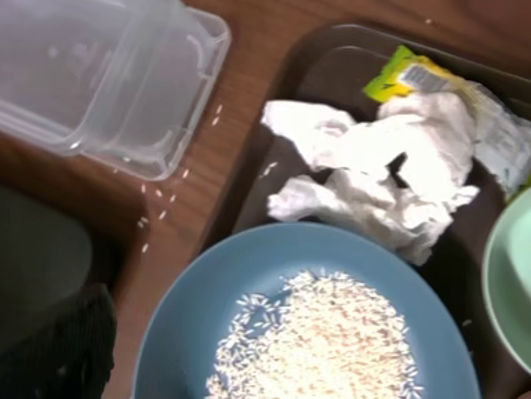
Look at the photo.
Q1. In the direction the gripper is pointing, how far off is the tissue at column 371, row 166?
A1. 18.5 cm more.

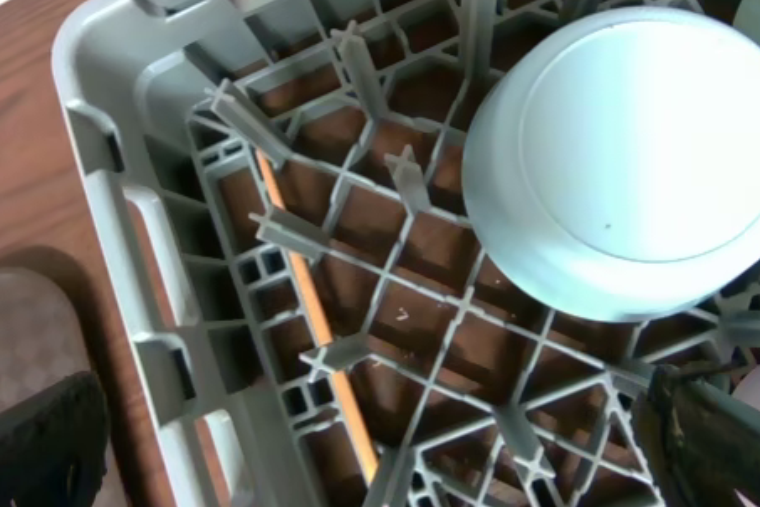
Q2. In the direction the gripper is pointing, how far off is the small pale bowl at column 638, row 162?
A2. 9.5 cm more.

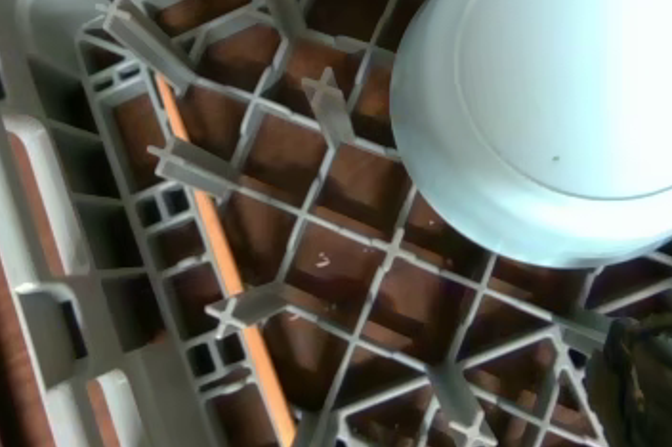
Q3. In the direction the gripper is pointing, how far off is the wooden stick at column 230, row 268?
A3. 14.1 cm more.

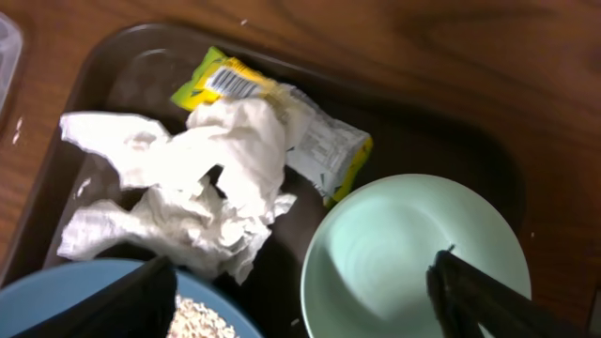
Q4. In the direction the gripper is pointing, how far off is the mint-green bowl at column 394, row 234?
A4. 9.8 cm more.

